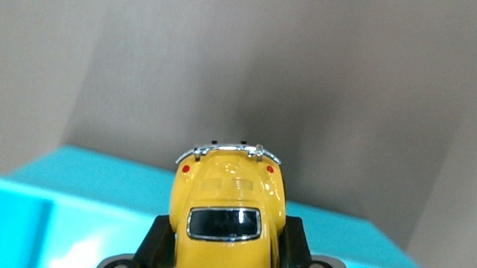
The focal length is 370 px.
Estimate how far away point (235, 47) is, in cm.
31.2
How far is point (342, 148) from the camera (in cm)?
33.9
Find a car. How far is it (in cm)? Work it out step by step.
Position in the image: (228, 236)
Edge pixels: (175, 232), (280, 232)
Apparent span = 280 - 175 = 105 px
Physical span ~ 3.9 cm
Depth = focal length * physical span / apparent span = 370 * 3.9 / 105 = 13.7 cm
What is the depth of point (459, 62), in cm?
34.0
